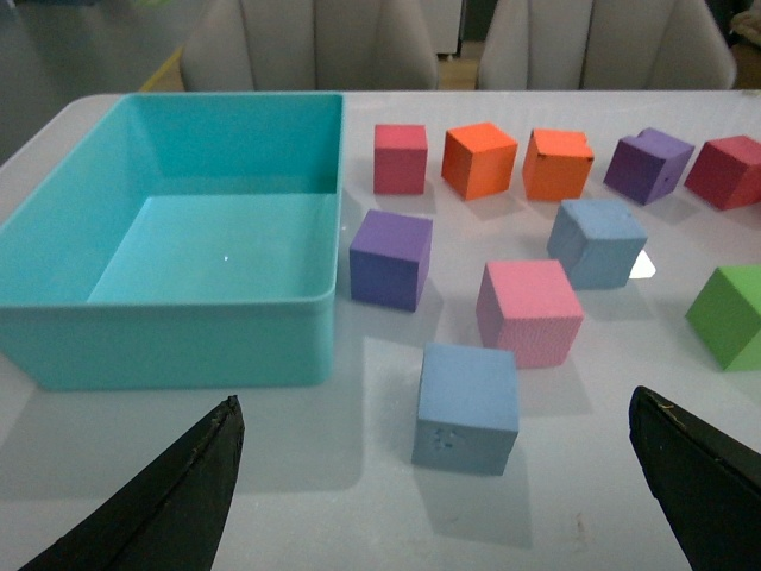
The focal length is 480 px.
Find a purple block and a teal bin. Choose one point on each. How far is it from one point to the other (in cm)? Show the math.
Purple block: at (389, 250), depth ≈ 38.4 cm
Teal bin: at (168, 261), depth ≈ 46.7 cm
Gap across the image ≈ 21.7 cm
Depth gap = 46.7 - 38.4 = 8.3 cm
Total distance = √(gap across the image² + depth gap²) = √(21.7² + 8.3²) = 23.2 cm
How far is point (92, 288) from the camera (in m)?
0.431
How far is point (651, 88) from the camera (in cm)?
93.6
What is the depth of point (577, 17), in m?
0.919
